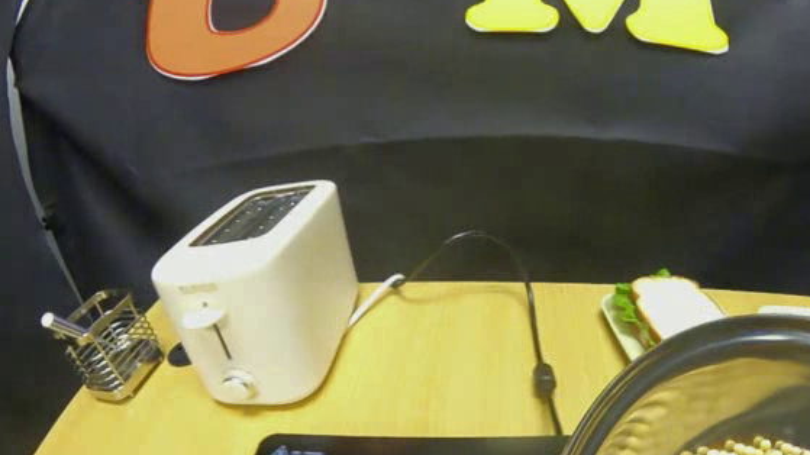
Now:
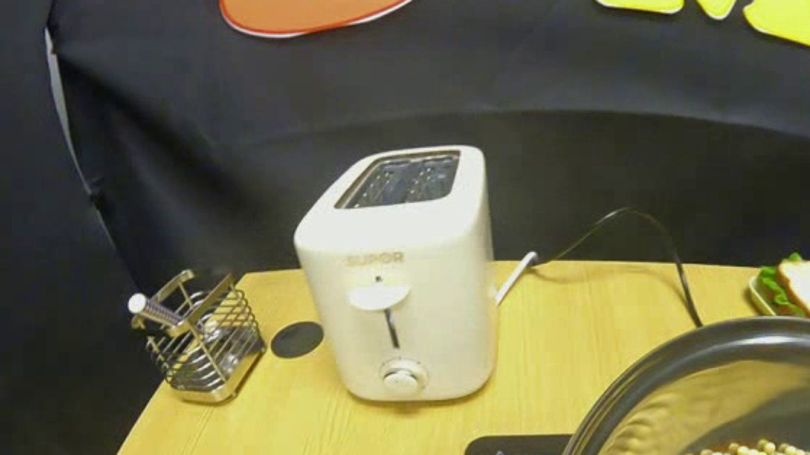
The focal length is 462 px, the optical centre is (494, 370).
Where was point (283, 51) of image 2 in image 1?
[196, 91]
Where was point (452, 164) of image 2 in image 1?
[302, 199]
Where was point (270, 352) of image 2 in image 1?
[166, 361]
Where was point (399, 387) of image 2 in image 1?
[233, 393]
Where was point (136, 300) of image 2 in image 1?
[47, 317]
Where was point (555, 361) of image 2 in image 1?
[387, 375]
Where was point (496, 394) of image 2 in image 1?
[335, 400]
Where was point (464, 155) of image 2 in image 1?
[315, 190]
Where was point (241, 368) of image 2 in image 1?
[141, 373]
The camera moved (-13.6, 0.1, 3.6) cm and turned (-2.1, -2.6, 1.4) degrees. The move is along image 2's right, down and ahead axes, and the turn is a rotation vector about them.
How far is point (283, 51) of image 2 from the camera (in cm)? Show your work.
Same point in image 1: (196, 91)
Lens distortion: too large to triangulate
Depth ≈ 37.1 cm
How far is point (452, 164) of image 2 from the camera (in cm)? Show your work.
Same point in image 1: (302, 199)
Lens distortion: too large to triangulate
Depth ≈ 35.1 cm
